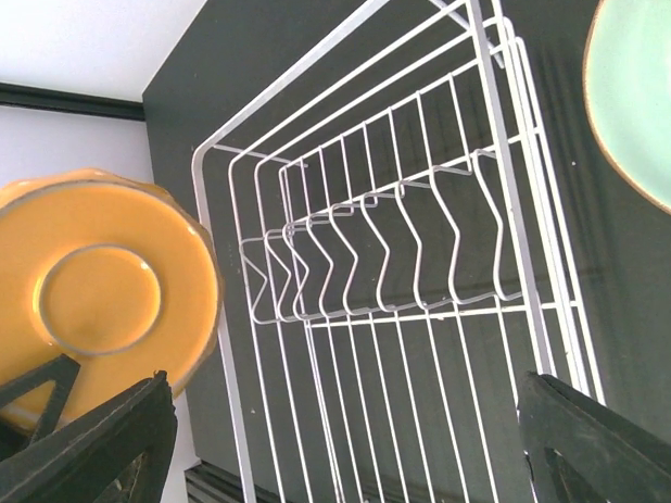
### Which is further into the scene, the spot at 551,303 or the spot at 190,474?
the spot at 190,474

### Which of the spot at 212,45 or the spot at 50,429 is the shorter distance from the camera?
the spot at 50,429

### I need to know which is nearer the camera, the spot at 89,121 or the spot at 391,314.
the spot at 391,314

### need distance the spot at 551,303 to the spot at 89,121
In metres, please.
about 0.873 metres

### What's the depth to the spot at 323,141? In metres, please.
about 0.442 metres

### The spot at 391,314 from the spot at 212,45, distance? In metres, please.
about 0.468 metres

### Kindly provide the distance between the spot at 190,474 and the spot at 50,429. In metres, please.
about 0.646 metres

